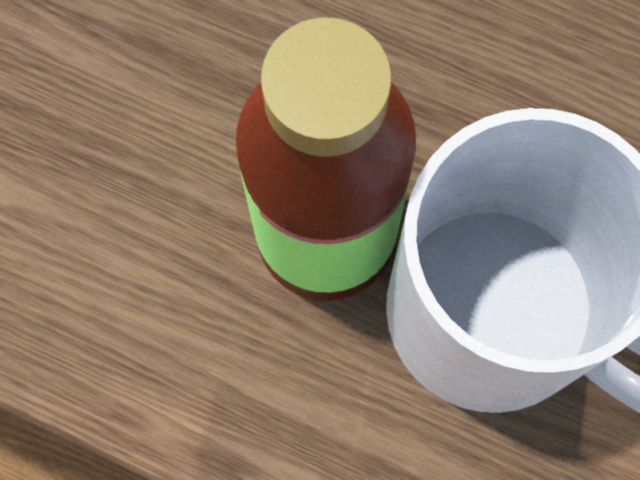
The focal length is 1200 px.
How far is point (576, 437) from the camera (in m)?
0.399
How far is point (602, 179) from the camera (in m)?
0.343
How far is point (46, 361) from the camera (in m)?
0.406
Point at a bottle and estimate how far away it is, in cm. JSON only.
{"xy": [326, 159], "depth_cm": 29.1}
